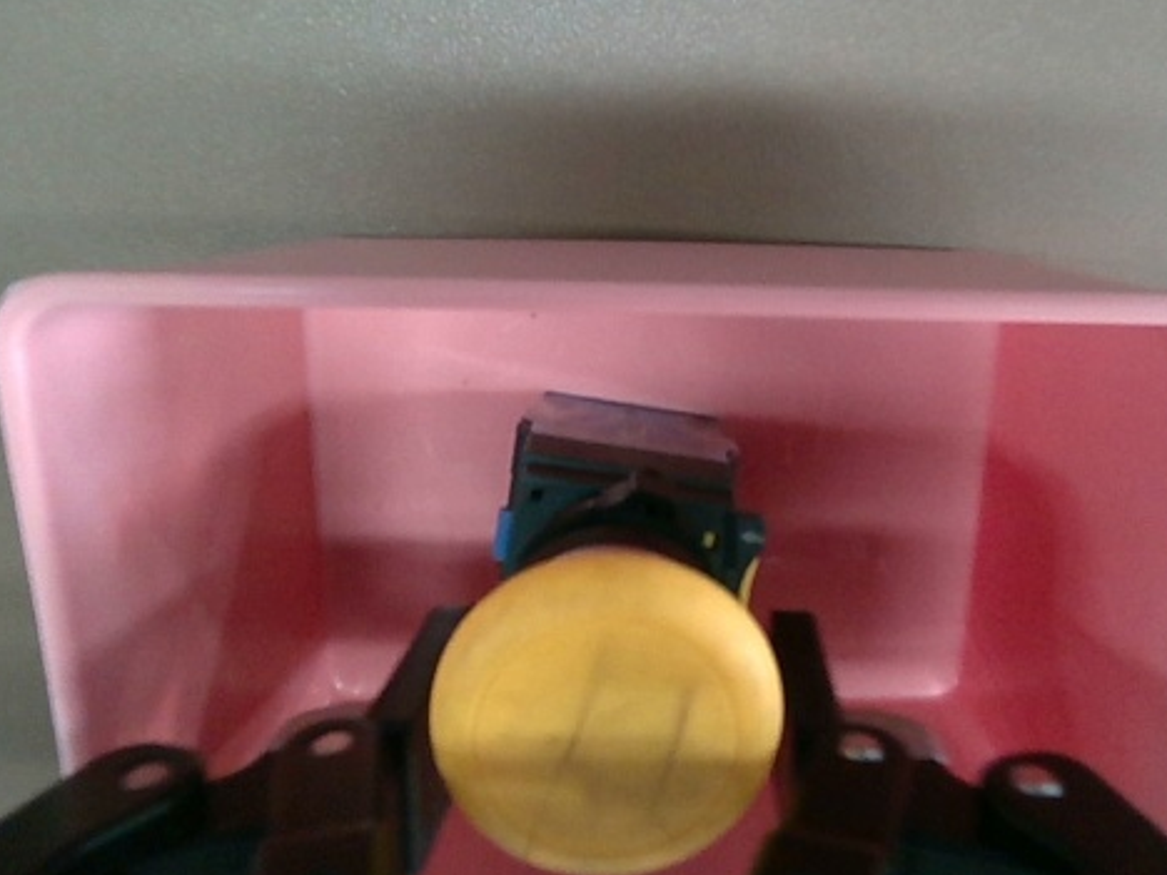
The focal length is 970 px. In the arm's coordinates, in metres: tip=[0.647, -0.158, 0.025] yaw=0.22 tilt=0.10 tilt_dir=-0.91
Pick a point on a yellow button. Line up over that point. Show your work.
Yellow button: pixel (604, 711)
Where the gripper would land: (628, 666)
Offset right in the picture ≈ -0.003 m
Offset up in the picture ≈ 0.025 m, after correcting for the viewing angle (in raw pixels, the point is below the landing spot)
Picture right, in the arm's axes = (cos(yaw), sin(yaw)) = (cos(0.22), sin(0.22)) = (0.976, 0.218)
Picture up, in the arm's axes = (-sin(yaw), cos(yaw)) = (-0.218, 0.976)
Move = offset right × picture right + offset up × picture up = -0.003 × (0.976, 0.218) + 0.025 × (-0.218, 0.976) = (-0.008, 0.024) m
New position = tip + move = (0.647, -0.158) + (-0.008, 0.024) = (0.639, -0.134) m
Distance to move = √((-0.008)² + 0.024²) = 0.025 m
Lined up already (within 0.02 m)? 0.025 ≥ 0.02, so no
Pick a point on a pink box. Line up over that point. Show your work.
Pink box: pixel (163, 459)
Where the gripper would land: (628, 666)
Offset right in the picture ≈ -0.061 m
Offset up in the picture ≈ 0.047 m
Picture right, in the arm's axes = (cos(yaw), sin(yaw)) = (cos(0.22), sin(0.22)) = (0.976, 0.218)
Picture up, in the arm's axes = (-sin(yaw), cos(yaw)) = (-0.218, 0.976)
Move = offset right × picture right + offset up × picture up = -0.061 × (0.976, 0.218) + 0.047 × (-0.218, 0.976) = (-0.070, 0.033) m
New position = tip + move = (0.647, -0.158) + (-0.070, 0.033) = (0.577, -0.125) m
Distance to move = √((-0.070)² + 0.033²) = 0.077 m
Lined up already (within 0.02 m)? 0.077 ≥ 0.02, so no
